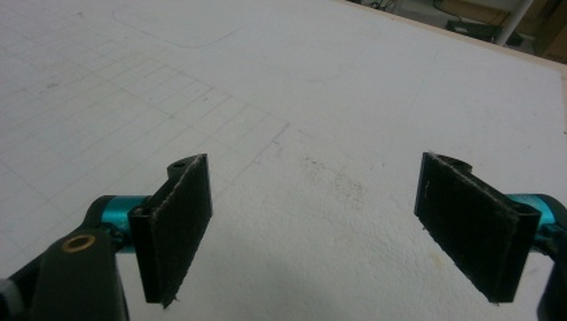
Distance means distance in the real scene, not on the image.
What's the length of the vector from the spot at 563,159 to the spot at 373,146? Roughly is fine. Roughly 6 inches.
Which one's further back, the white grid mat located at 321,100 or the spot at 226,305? The white grid mat located at 321,100.
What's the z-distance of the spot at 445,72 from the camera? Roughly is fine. Roughly 12 inches.
